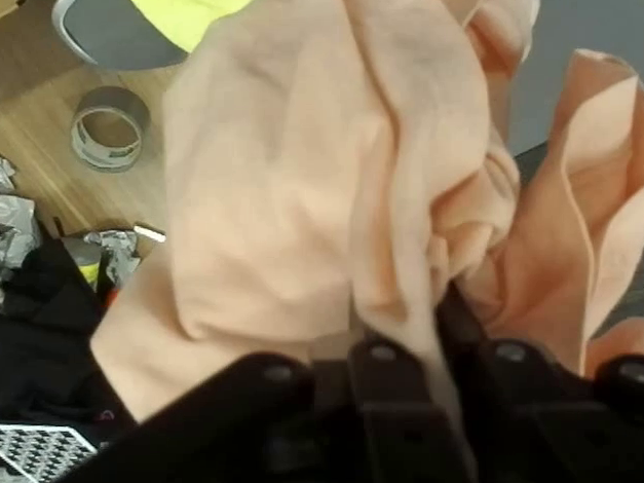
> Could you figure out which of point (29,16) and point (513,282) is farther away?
point (29,16)
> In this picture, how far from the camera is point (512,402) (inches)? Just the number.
4.6
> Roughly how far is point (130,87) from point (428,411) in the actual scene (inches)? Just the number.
32.0
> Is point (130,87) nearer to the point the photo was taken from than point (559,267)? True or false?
False.
